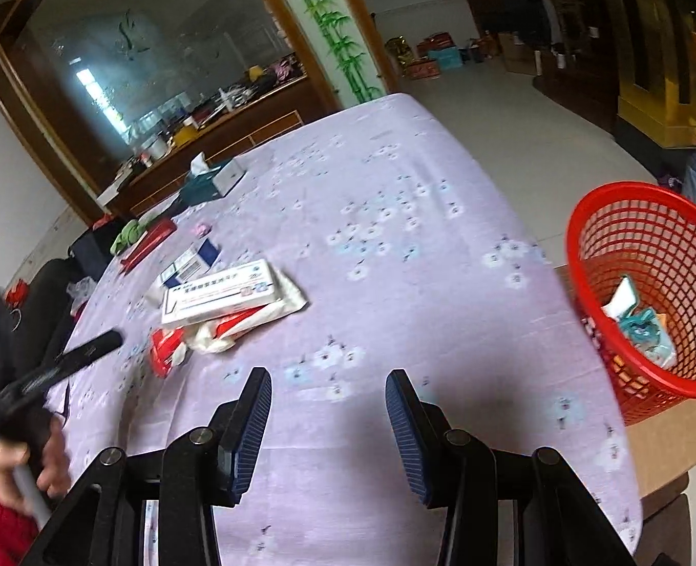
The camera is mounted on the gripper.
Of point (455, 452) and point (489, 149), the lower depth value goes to point (455, 452).
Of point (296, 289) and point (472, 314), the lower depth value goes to point (472, 314).
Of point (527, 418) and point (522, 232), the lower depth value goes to point (527, 418).
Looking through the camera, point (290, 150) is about 65 centimeters away.
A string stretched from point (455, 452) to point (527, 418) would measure 12 centimeters.
